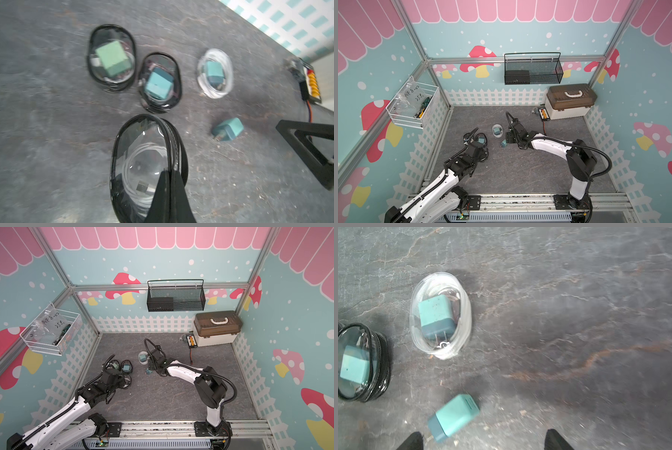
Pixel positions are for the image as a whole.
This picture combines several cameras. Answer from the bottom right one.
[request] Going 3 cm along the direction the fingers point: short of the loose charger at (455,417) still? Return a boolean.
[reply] true
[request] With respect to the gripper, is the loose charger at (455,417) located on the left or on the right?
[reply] left
